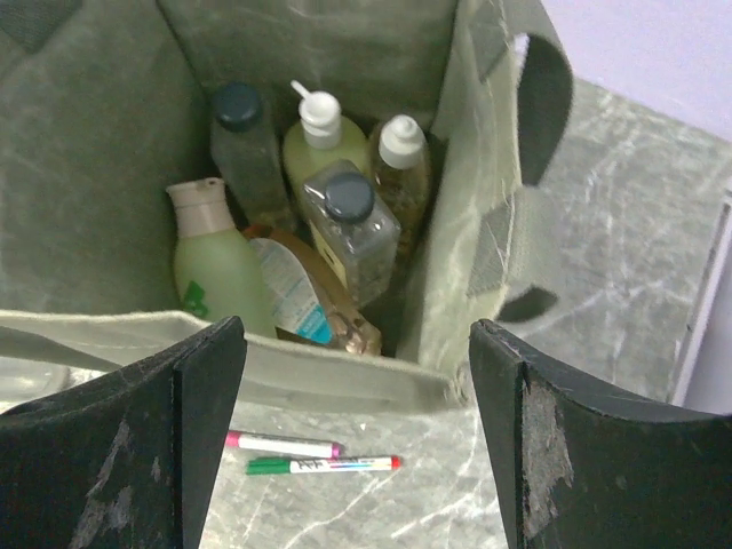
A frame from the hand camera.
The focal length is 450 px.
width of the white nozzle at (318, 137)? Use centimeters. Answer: 3.0 centimeters.
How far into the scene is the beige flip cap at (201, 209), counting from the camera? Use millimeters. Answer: 359 millimeters.
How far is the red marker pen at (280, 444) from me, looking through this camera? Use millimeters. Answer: 418 millimeters.
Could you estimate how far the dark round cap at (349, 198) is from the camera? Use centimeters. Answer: 30.6 centimeters.
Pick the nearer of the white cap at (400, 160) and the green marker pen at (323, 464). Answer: The white cap.
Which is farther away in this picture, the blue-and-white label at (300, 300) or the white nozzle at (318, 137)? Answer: The blue-and-white label.
